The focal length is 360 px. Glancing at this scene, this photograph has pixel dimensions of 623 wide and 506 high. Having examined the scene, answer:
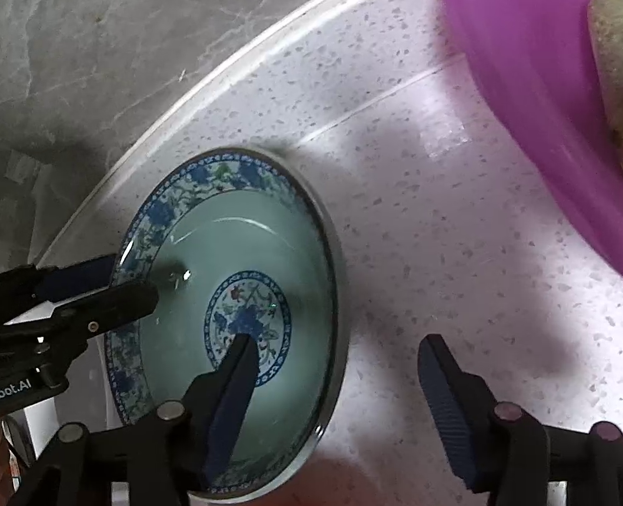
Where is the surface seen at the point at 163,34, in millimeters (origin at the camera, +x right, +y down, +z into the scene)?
(-60, -85, 112)

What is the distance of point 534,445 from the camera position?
0.054 m

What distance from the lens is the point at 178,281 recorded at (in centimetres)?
19.4

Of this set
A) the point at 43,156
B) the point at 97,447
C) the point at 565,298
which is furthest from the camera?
the point at 43,156

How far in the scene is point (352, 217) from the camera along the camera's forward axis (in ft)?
0.532

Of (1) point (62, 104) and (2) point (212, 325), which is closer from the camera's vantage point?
(1) point (62, 104)

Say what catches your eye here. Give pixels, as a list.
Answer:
- purple bowl (569, 18)

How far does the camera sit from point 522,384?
0.110m

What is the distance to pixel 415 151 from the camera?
15.4 cm

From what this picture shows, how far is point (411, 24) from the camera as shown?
0.129 m

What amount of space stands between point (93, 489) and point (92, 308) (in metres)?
0.104

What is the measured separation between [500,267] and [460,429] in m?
0.077

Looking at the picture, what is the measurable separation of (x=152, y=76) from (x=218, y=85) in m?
0.030

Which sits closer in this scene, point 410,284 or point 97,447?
point 97,447

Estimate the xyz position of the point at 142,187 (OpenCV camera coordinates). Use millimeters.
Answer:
(-92, -35, 176)

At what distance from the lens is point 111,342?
0.551ft

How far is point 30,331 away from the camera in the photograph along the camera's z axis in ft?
0.383

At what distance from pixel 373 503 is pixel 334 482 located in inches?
0.81
